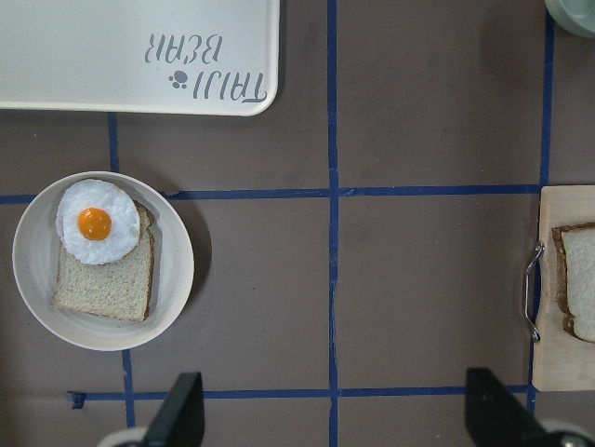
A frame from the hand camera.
Align with the plate seen at (35,246): left or right? Left
Is the bread seen at (573,239) sitting left or right of the fingertips? Right
If we only count the gripper's forward direction, how far is the plate seen at (35,246) from the fingertips? Approximately 12.6 in
Is the dark brown crust seen at (556,232) on the gripper's right or left side? Right
How far forward of the tool tip is the dark brown crust seen at (556,232), along the tool axis? Approximately 12.5 in
Would the bread seen at (573,239) remain out ahead of the end effector after it moves 30 in forward? Nope
